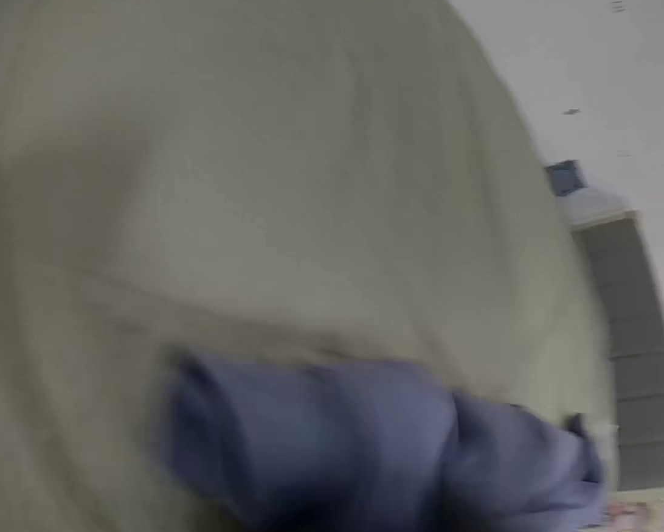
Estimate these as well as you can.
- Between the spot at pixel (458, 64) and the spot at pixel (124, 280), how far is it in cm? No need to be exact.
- 51 centimeters
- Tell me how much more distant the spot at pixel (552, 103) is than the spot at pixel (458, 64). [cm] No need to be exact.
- 51 centimeters
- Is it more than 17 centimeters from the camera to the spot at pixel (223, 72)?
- no
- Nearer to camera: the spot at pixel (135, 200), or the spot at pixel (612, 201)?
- the spot at pixel (135, 200)
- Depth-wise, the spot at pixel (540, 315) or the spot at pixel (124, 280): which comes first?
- the spot at pixel (124, 280)
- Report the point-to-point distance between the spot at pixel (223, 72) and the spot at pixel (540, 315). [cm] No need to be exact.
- 41 centimeters
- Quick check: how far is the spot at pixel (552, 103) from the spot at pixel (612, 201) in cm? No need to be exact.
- 61 centimeters
